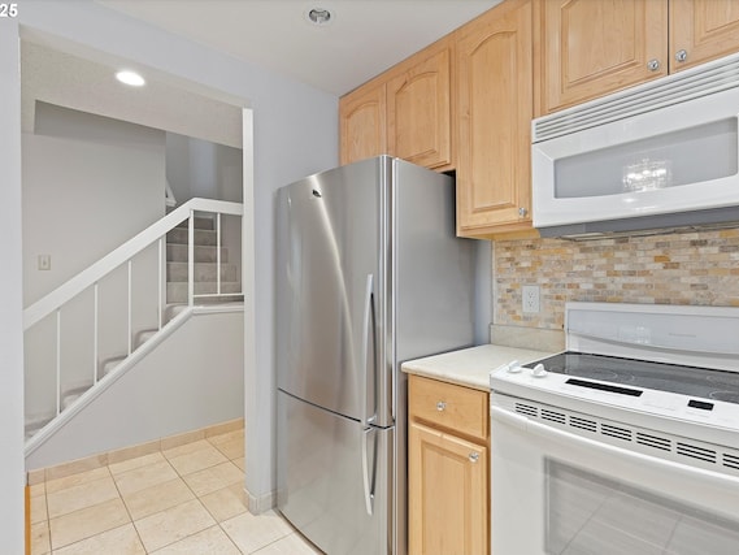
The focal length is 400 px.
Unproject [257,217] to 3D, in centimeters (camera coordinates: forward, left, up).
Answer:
(214, 59, 31)

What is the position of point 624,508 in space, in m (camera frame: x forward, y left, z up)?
(1.03, -0.65, -0.59)

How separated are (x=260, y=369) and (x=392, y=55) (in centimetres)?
173

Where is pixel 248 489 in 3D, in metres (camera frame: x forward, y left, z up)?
(2.17, 0.64, -1.13)

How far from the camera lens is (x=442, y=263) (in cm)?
178

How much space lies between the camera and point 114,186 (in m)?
3.42

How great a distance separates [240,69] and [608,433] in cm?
219

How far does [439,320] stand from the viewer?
176 centimetres

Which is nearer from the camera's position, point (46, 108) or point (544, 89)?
point (544, 89)

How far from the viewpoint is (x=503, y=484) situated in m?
1.26

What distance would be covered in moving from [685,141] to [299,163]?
5.75ft

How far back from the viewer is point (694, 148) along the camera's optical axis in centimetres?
114

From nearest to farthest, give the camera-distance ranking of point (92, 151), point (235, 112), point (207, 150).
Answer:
point (235, 112) < point (92, 151) < point (207, 150)

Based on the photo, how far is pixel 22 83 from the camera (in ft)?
7.43

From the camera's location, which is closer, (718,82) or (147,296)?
(718,82)

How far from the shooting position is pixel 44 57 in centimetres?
203

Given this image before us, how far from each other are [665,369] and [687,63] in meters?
0.96

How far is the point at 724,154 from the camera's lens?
1.10 meters

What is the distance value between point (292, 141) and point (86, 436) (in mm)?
2277

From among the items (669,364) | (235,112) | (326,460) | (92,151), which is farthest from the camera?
(92,151)

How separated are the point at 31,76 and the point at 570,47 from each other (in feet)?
8.69

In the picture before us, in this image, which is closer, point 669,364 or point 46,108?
point 669,364

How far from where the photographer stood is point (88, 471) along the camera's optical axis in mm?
2593
